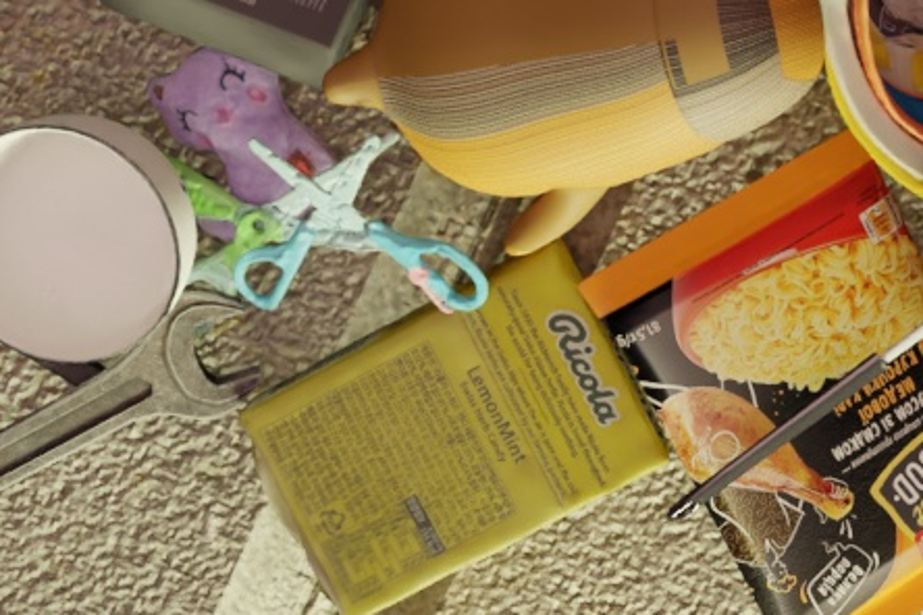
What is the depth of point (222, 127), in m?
0.90
